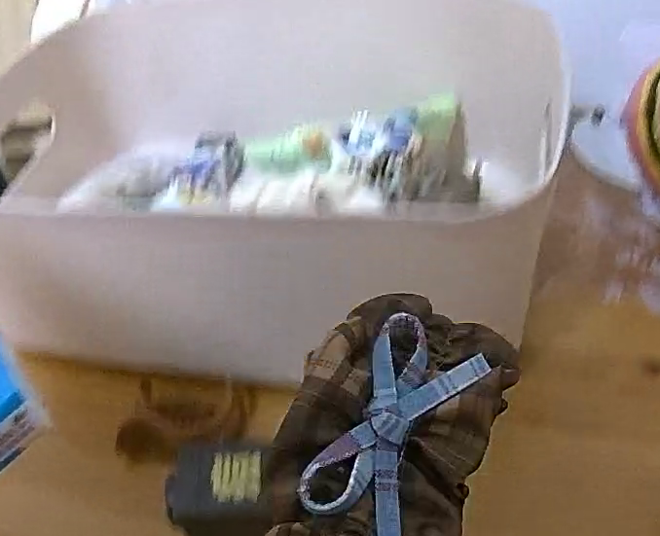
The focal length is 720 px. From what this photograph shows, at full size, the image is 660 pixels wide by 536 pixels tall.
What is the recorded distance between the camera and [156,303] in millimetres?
288

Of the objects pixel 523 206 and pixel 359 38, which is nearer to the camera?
pixel 523 206

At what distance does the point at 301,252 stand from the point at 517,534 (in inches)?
5.56

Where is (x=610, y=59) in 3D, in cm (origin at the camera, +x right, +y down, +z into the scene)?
(18.9, -15.1, 46.1)

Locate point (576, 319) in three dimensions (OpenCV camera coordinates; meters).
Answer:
(0.126, 0.024, 0.354)

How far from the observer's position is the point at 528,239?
247 millimetres

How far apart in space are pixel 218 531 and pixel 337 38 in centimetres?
27.6

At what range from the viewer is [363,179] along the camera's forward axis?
0.343 m

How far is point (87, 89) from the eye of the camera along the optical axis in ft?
1.389

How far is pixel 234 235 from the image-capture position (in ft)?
0.827

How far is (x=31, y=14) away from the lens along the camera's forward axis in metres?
0.485

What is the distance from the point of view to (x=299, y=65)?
0.415 m

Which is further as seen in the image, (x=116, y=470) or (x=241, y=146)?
(x=241, y=146)

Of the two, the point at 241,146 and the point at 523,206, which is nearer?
the point at 523,206

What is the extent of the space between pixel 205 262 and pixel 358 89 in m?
0.196

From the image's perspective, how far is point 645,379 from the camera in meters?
0.321

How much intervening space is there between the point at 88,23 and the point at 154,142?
0.297ft

